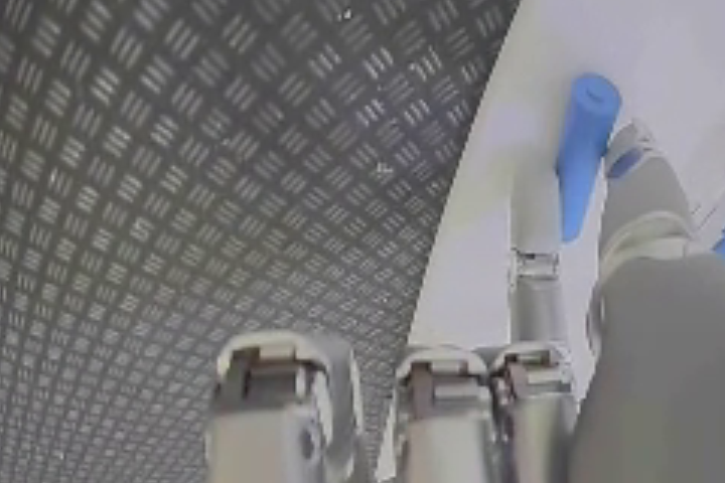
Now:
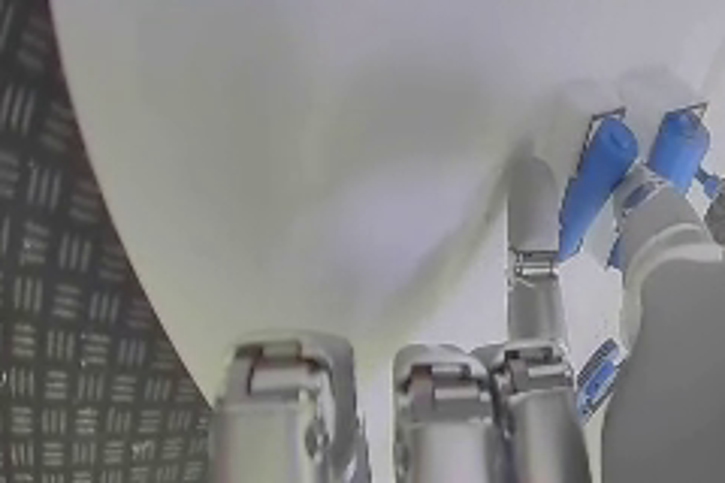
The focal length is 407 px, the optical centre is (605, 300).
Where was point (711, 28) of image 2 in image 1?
out of view
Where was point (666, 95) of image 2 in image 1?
out of view
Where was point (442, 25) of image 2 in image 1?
[713, 29]
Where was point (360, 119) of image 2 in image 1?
[656, 51]
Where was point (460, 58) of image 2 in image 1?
[710, 54]
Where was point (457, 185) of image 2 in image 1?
[665, 131]
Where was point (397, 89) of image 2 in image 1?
[678, 48]
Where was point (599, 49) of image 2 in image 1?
out of view
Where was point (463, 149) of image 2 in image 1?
[680, 110]
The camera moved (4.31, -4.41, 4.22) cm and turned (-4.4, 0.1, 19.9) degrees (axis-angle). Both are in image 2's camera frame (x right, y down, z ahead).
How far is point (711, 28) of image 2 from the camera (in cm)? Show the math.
Match in image 1: out of view, so can't triangulate
Depth ≈ 17.4 cm
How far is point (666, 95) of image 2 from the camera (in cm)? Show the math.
Match in image 1: out of view, so can't triangulate
Depth ≈ 15.0 cm
